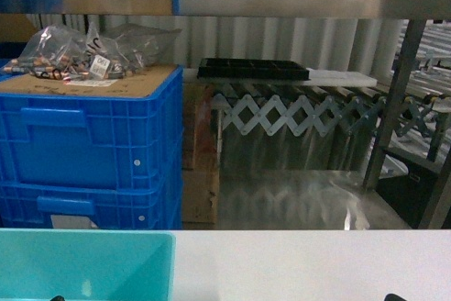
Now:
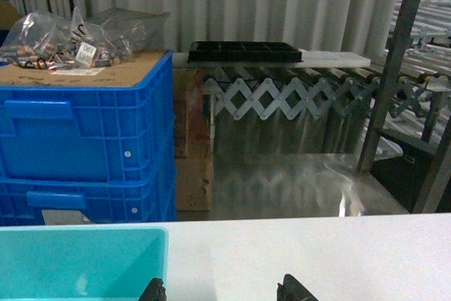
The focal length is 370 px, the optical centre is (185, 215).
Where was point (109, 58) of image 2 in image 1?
[122, 70]
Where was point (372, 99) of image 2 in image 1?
[378, 118]
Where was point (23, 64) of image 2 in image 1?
[39, 74]
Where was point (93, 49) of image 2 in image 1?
[107, 61]
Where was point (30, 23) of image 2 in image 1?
[48, 36]
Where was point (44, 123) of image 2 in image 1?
[58, 130]
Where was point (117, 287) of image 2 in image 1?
[124, 290]
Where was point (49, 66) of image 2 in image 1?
[63, 77]
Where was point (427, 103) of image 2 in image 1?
[433, 123]
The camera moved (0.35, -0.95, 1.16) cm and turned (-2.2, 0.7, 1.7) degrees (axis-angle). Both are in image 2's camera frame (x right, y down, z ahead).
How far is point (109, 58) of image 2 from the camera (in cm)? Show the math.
Same point in image 1: (122, 70)
Lens distortion: small
Corrected for the turn = (122, 70) rotated by (2.2, -0.7, -1.7) degrees = (112, 55)
Parallax in x = 112 - 109 = 3 px, too small to triangulate
Estimated depth ≈ 76.6 cm
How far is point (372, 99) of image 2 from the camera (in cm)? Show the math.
Same point in image 1: (378, 118)
Lens distortion: small
Corrected for the turn = (378, 118) rotated by (2.2, -0.7, -1.7) degrees = (371, 98)
Parallax in x = 371 - 372 = -1 px, too small to triangulate
Estimated depth ≈ 151.6 cm
